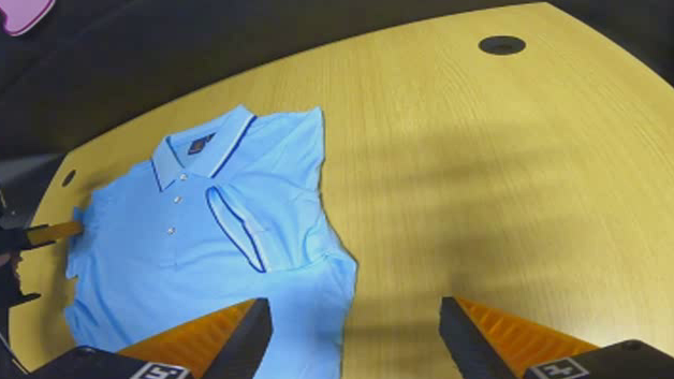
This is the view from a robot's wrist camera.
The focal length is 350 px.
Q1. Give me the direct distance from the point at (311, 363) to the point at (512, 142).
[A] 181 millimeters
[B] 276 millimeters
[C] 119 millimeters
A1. B

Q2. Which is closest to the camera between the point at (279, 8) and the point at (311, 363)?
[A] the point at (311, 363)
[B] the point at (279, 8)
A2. A

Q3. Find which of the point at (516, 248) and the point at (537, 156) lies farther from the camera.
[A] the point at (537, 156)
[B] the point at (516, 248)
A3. A

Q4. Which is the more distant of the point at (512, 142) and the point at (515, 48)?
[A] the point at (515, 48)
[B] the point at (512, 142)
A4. A

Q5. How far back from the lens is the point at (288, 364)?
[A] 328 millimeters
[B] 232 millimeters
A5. B

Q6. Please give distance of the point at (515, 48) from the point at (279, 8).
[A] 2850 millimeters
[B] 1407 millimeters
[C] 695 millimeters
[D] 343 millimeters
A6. D

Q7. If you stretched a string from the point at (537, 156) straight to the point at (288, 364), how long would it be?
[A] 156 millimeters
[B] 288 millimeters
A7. B

